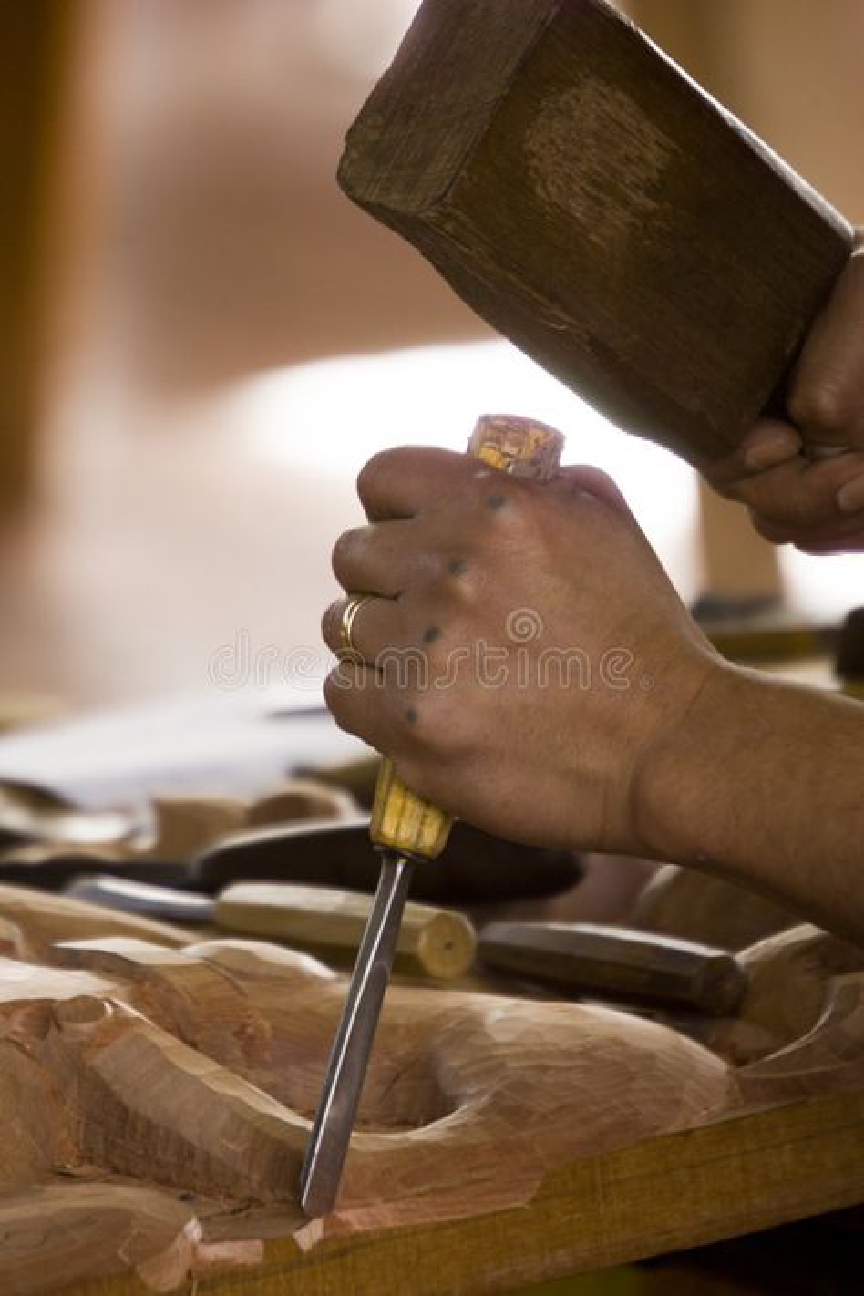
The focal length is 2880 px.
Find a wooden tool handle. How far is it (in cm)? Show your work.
Location: (392, 793)
Edge pixels: (400, 852), (524, 421)
Apparent size = √((524 − 400)² + (852 − 421)²) = 448 px
Real size ≈ 13.3 cm
Depth = focal length × real size ÷ apparent size = 2880 × 13.3 ÷ 448 = 85.5 cm
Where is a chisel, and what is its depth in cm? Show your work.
Location: (400, 853)
Edge pixels: (307, 1209), (520, 421)
Apparent size = √((520 − 307)² + (1209 − 421)²) = 816 px
Real size ≈ 24.0 cm
Depth = focal length × real size ÷ apparent size = 2880 × 24.0 ÷ 816 = 84.7 cm
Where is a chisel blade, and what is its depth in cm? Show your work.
Location: (352, 1041)
Edge pixels: (312, 1216), (400, 855)
Apparent size = √((400 − 312)² + (1216 − 855)²) = 372 px
Real size ≈ 10.8 cm
Depth = focal length × real size ÷ apparent size = 2880 × 10.8 ÷ 372 = 83.6 cm
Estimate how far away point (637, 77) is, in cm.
86.1
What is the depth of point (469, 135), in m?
0.83
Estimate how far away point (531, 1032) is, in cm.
91.4
